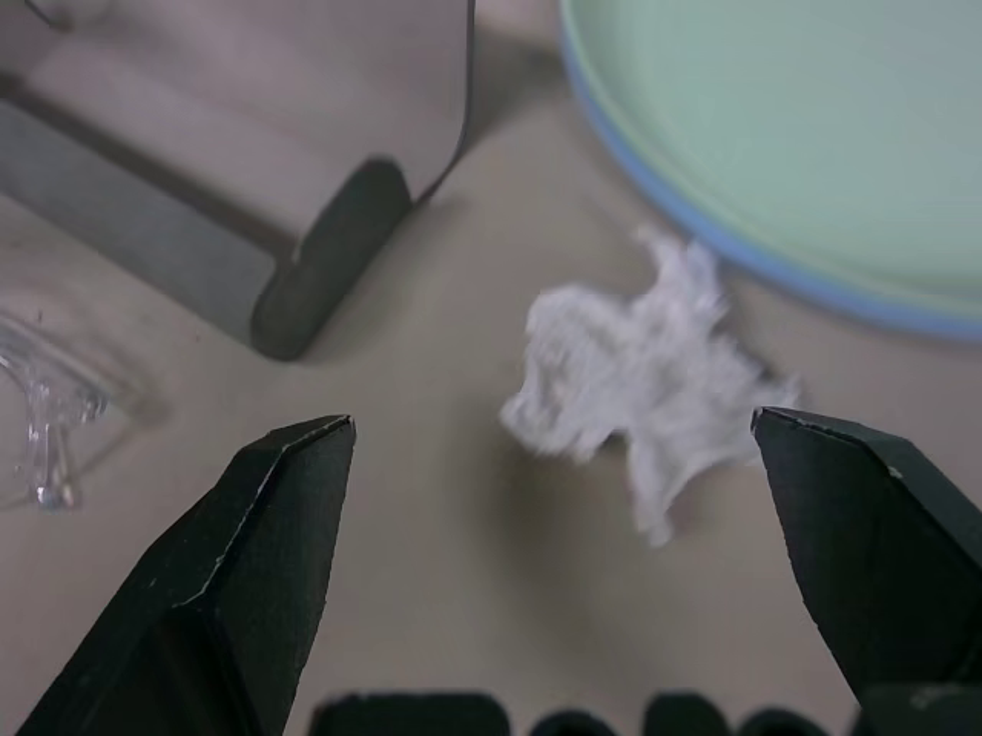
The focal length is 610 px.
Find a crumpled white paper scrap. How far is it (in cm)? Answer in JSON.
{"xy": [639, 376], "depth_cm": 12.6}
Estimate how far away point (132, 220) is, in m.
0.129
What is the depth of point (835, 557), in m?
0.078
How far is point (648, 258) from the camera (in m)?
0.141
